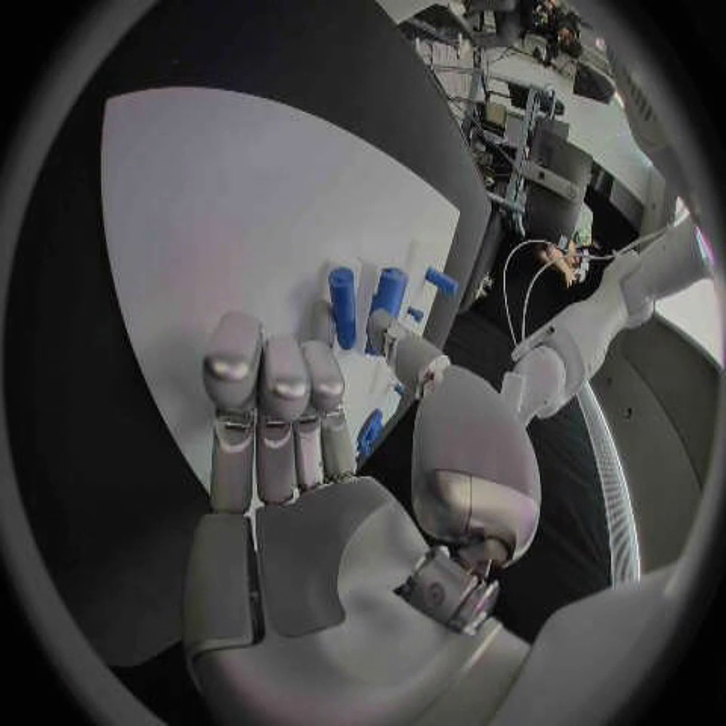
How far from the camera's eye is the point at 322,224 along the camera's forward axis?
11.1 centimetres

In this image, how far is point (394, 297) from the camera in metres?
0.15

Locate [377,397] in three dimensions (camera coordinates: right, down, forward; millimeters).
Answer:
(32, 45, 325)

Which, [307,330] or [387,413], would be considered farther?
[387,413]

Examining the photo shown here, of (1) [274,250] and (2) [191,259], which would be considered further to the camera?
(1) [274,250]

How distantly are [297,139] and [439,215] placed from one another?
0.21m

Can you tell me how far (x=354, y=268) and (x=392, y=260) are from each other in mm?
53

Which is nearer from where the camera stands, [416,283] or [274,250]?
[274,250]

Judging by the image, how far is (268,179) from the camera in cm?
7.5

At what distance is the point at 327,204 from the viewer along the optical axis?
106 millimetres

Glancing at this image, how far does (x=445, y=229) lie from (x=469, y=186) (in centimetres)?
11.3

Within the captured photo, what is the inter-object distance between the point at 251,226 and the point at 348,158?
69mm

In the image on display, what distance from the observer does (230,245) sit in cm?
7.7

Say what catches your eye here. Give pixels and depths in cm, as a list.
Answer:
- board [241, 197]: 7.0 cm

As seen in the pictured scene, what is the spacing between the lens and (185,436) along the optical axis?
9.3cm

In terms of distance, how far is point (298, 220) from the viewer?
98 mm

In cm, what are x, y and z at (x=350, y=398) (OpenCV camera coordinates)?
(-0.9, 3.5, 24.4)

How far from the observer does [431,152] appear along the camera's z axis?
0.514 feet
